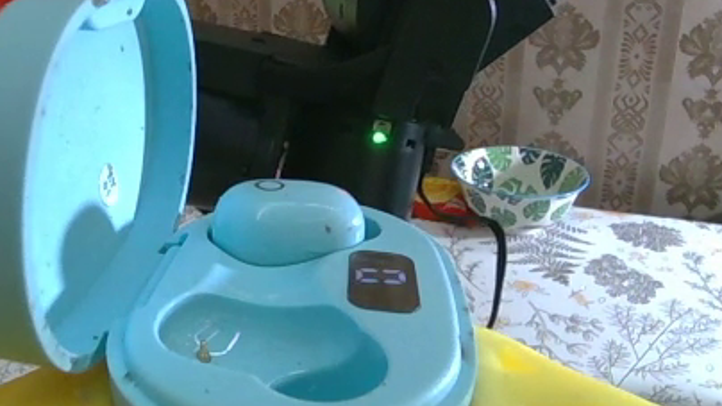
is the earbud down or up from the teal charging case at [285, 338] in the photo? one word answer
Up.

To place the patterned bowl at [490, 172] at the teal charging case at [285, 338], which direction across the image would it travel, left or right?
Left.

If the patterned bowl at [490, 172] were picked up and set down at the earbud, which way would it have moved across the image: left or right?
Left.

